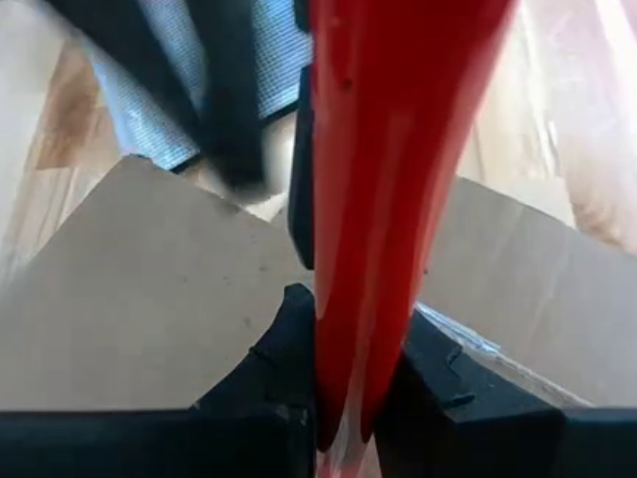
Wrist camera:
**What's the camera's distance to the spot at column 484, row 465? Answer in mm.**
Depth: 46 millimeters.

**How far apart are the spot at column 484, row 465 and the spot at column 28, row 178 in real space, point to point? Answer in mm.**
approx 388 millimeters

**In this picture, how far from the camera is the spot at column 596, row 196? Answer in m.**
The depth is 0.288 meters.

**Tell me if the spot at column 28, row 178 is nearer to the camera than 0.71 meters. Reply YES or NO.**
YES

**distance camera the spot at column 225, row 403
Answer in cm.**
It's about 5.9 centimeters away.

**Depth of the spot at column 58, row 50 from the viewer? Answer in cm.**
Around 40.4 centimeters.

